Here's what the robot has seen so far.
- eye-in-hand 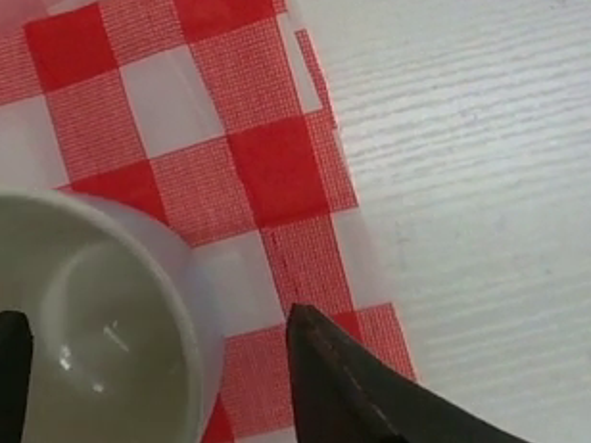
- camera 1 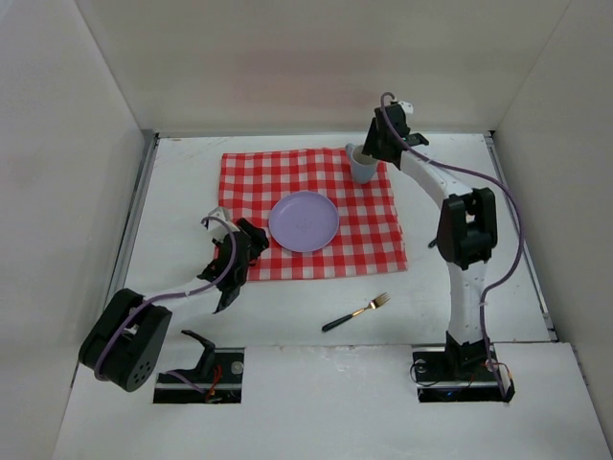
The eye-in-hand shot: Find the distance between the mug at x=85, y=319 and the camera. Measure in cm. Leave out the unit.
24.6
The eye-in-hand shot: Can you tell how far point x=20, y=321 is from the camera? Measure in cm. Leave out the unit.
13.5
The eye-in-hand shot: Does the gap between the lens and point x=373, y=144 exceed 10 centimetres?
Yes
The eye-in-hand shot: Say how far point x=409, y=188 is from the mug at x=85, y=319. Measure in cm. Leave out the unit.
11.4
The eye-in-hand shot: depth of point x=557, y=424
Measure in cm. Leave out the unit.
24.9
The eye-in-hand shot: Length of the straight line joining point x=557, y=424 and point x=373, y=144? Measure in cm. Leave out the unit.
10.5
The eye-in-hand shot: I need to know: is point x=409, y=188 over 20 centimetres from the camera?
Yes
